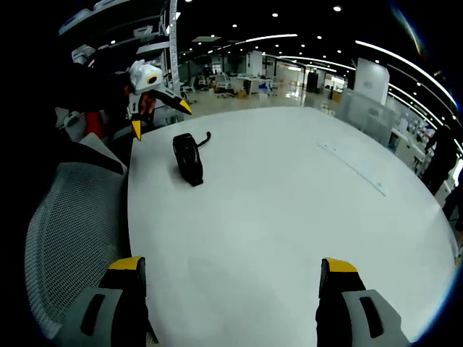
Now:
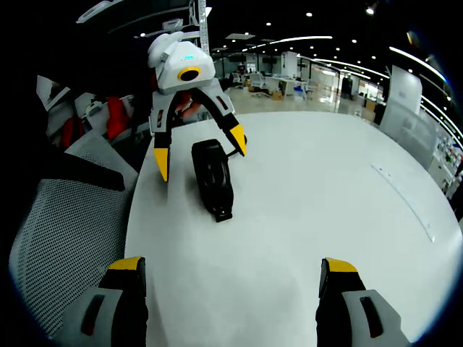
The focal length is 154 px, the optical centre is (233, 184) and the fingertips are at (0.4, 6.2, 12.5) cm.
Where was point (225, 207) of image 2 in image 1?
[197, 176]
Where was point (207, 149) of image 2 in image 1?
[183, 138]
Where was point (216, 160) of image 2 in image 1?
[191, 144]
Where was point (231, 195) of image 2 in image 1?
[201, 169]
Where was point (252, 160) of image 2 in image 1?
[218, 151]
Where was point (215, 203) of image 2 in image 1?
[191, 175]
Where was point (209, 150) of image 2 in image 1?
[186, 139]
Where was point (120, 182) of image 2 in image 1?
[120, 167]
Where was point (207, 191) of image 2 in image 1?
[185, 167]
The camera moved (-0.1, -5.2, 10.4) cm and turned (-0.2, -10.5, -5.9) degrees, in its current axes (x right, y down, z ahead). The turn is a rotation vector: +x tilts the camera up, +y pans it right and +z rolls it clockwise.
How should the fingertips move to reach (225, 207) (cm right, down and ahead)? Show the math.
Same point in image 1: (197, 176)
Lens distortion: small
Without the rotation = (197, 176) rotated by (0.2, 10.5, 5.9) degrees = (227, 174)
Disparity in y = 174 - 207 = -33 px
Pixels from centre = 174 - 184 = -10 px
Depth = (focal length * move down - pixels from centre * move ahead) / disparity = (154 * (-5.2) - (-10) * 10.4) / (-33) = (-800.8 - (-104)) / (-33) = -696.8 / (-33) = 21.1 cm
Right of the camera = (x - centre x) * depth / focal length = (225 - 233) * 21.1 / 154 = -1.1 cm
Down from the camera = (y - centre y) * depth / focal length = (207 - 184) * 21.1 / 154 = 3.2 cm
From the fingertips = (right, down, depth) - fingertips = (-1.1, 3.2, 21.1) - (0.4, 6.2, 12.5) = (-1.5, -3.0, 8.6) cm
If I closed now, would that point be between the fingertips? no
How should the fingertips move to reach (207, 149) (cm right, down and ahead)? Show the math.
Same point in image 1: (183, 138)
Lens distortion: too large to triangulate
Estimated depth ~ 19.8 cm
Right of the camera = (x - centre x) * depth / focal length = (207 - 233) * 19.8 / 154 = -3.3 cm
Down from the camera = (y - centre y) * depth / focal length = (149 - 184) * 19.8 / 154 = -4.5 cm
From the fingertips = (right, down, depth) - fingertips = (-3.3, -4.5, 19.8) - (0.4, 6.2, 12.5) = (-3.7, -10.7, 7.3) cm
If I closed now, would that point be between the fingertips? no
